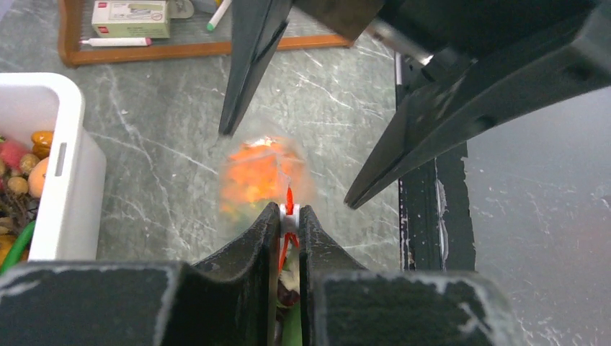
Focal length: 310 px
Say whether the point at (213, 267) is located less than 0.1 metres from the camera that shot this. Write 1 for yes and 0 for no.
=> 1
I'd like the distance from the camera to the point at (69, 32). (Unit: m) No need to be exact.
=> 0.50 metres
Report the point-to-point distance between the point at (194, 226) and the point at (69, 32). (Unit: m) No need to be exact.
=> 0.38 metres
If you stretched a string from the point at (213, 267) straight to the point at (382, 164), how long would it be (m)? No need to be exact.
=> 0.10 metres
How much extra depth does the point at (318, 105) have over the point at (382, 164) (m)? No need to be exact.
=> 0.38 metres
depth check: the point at (91, 49) vs the point at (230, 135), which is farther
=> The point at (91, 49)
